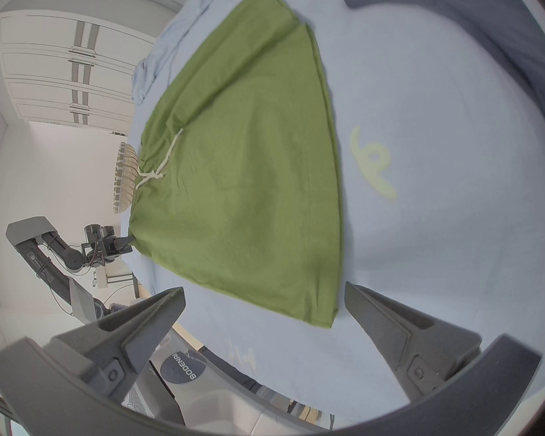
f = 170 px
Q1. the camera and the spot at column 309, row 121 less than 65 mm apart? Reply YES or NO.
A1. NO

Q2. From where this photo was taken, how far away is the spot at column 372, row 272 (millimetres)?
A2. 102

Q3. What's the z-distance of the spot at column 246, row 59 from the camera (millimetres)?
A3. 146

